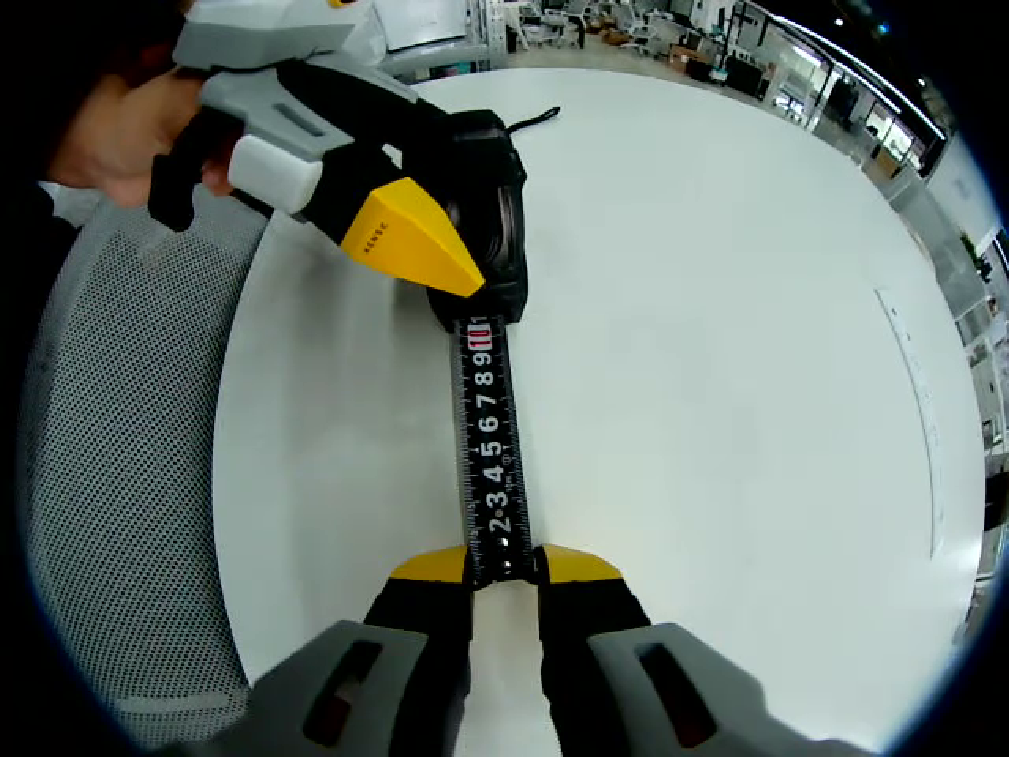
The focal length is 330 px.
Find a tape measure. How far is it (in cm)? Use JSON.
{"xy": [492, 484], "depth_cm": 11.9}
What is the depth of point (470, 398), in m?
0.129
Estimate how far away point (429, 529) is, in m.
0.131
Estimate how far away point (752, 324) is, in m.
0.157
